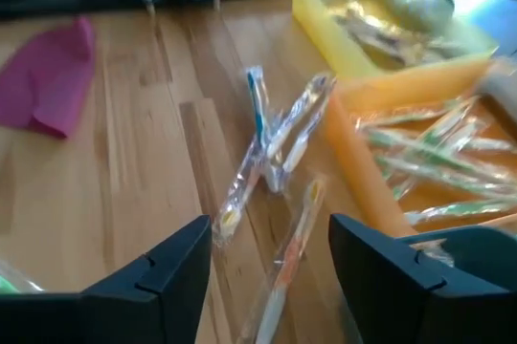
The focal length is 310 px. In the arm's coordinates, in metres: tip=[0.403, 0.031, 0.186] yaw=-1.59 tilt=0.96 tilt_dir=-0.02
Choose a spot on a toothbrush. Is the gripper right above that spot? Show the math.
Toothbrush: pixel (313, 194)
Spot straight below the gripper: (259, 317)
Gap right in the image ≈ 0.059 m
Gap up in the image ≈ 0.117 m
Image right, in the arm's axes = (cos(yaw), sin(yaw)) = (cos(-1.59), sin(-1.59)) = (-0.019, -1.000)
Image up, in the arm's axes = (-sin(yaw), cos(yaw)) = (1.000, -0.019)
Move = gap right × image right + gap up × image up = 0.059 × (-0.019, -1.000) + 0.117 × (1.000, -0.019) = (0.116, -0.061) m
Target = tip + move = (0.403, 0.031) + (0.116, -0.061) = (0.519, -0.030) m
Distance to move = √(0.116² + (-0.061)²) = 0.131 m
Lined up (within 0.02 m)? 0.131 ≥ 0.02, so no
